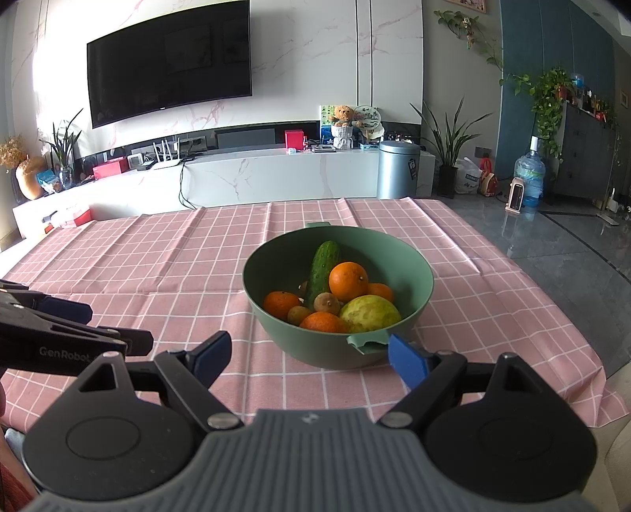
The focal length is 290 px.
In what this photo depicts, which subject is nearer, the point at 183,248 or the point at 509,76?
the point at 183,248

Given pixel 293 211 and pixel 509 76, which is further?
pixel 509 76

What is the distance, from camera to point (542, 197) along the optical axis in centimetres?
180.7

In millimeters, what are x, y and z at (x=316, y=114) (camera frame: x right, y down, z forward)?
(34, -1025, 1815)

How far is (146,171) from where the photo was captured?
1641 mm

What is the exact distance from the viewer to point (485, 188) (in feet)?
6.47

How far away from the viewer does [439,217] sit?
0.61 m

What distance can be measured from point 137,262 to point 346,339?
43.0 cm

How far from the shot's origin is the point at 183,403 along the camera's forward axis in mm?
62

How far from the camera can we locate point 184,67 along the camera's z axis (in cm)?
143.4

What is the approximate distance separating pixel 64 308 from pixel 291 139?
184.6 cm

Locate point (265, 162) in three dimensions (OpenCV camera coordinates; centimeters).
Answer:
(-27.9, -63.0, 171.7)

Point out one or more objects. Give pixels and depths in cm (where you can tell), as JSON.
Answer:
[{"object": "green bowl", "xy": [276, 331], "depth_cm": 24.9}, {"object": "cucumber", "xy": [323, 268], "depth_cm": 34.0}, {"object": "grey bin", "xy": [396, 169], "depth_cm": 157.2}, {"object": "water bottle", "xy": [531, 177]}, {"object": "pink tablecloth", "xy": [158, 268], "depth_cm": 45.2}, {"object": "yellow-green pear-like fruit", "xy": [371, 315], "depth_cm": 26.9}]

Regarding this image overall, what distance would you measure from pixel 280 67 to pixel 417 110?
100.9 centimetres

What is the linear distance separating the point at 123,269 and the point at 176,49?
5.675ft

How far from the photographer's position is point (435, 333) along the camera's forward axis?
32.1 centimetres

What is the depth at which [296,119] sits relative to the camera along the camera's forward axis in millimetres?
1827
